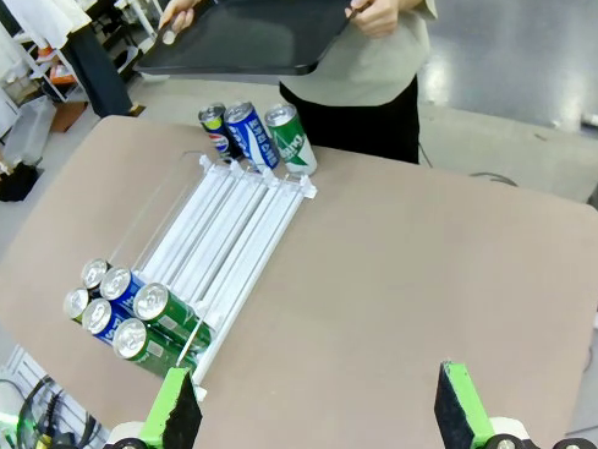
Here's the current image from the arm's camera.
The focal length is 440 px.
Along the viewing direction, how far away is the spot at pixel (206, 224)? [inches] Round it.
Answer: Around 30in
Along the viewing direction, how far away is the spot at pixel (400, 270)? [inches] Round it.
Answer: Around 24in
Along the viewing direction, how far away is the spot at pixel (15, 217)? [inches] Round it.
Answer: Around 103in
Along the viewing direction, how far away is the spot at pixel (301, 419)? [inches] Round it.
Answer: Around 21in
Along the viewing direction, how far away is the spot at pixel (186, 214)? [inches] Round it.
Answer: Around 31in
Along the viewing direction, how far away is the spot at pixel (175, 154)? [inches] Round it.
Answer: Around 36in
